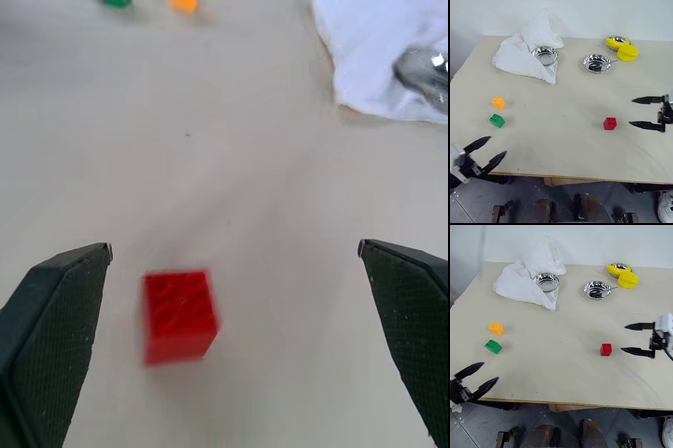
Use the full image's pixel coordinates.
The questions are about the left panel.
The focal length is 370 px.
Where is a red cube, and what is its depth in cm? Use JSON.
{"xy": [177, 315], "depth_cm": 16.4}
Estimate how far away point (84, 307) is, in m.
0.08
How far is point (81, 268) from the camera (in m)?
0.08
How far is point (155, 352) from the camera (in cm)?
17.3
